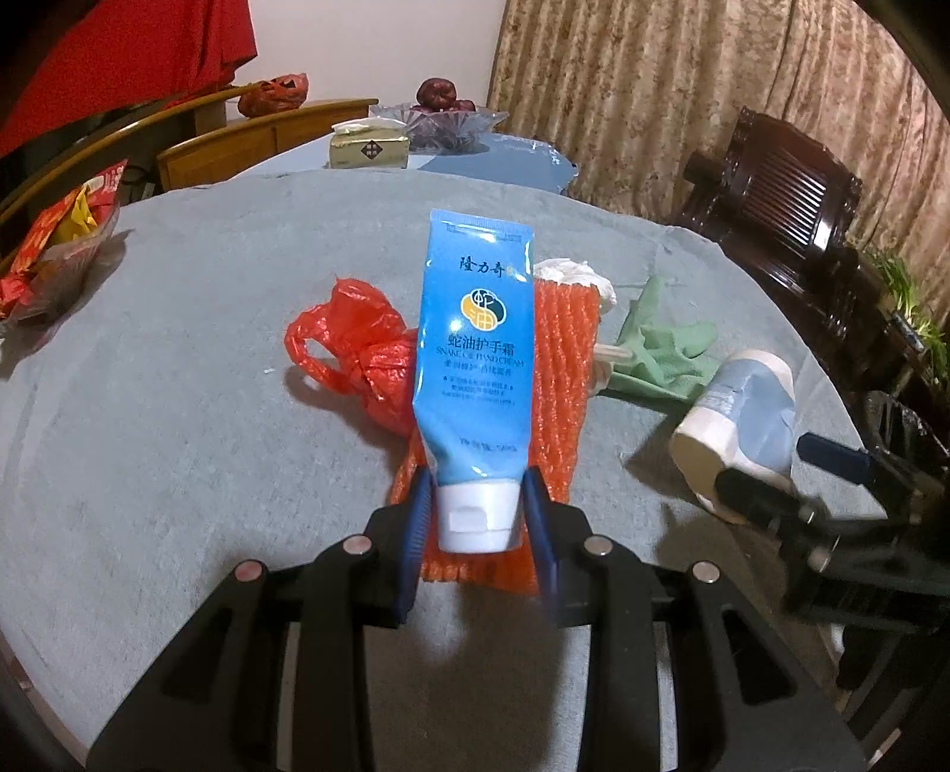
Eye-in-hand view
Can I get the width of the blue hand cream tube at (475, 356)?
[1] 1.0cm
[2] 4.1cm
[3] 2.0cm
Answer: 2
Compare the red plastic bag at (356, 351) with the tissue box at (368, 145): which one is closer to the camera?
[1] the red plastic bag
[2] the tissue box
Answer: 1
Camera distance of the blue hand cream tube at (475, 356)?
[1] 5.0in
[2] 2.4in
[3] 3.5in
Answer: 1
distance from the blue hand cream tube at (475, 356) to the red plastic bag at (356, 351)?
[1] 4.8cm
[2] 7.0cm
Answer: 1
